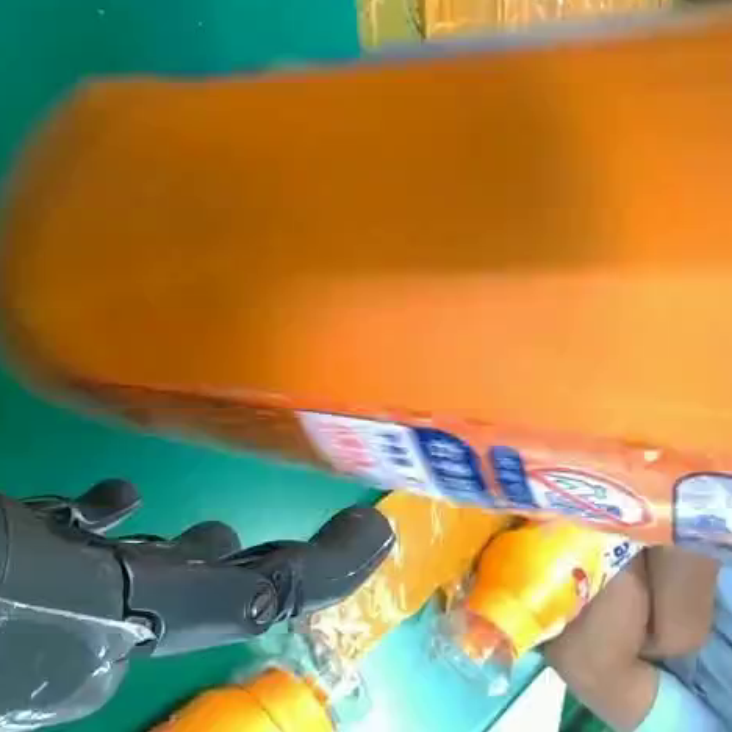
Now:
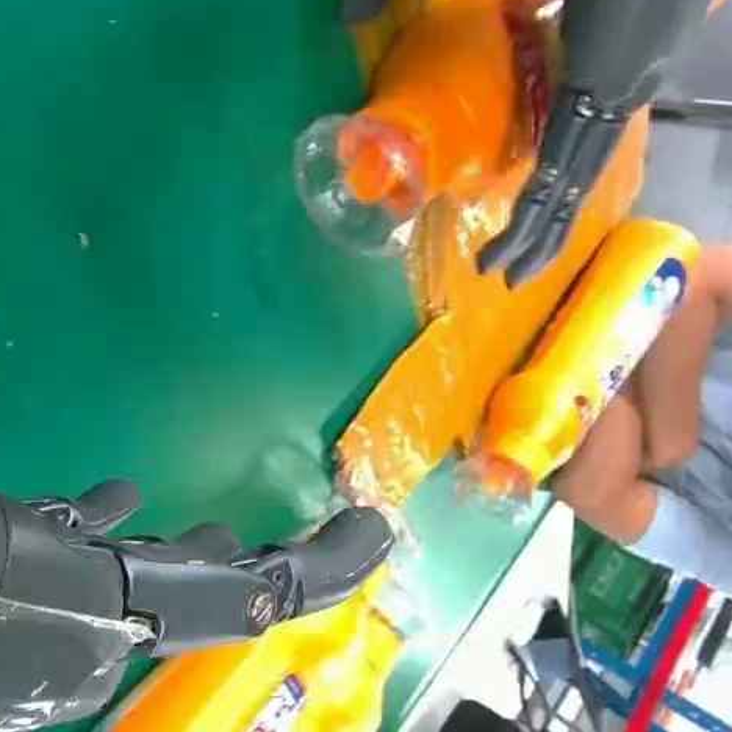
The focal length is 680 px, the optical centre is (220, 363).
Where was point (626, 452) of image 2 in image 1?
[628, 631]
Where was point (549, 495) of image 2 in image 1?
[540, 656]
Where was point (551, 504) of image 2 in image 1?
[541, 666]
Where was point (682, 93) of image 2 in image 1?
out of view
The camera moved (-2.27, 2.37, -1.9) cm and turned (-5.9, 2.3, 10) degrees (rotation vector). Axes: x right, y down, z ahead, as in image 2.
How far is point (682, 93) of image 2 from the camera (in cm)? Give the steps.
In image 1: out of view, so can't triangulate
Estimated depth ≈ 98.9 cm
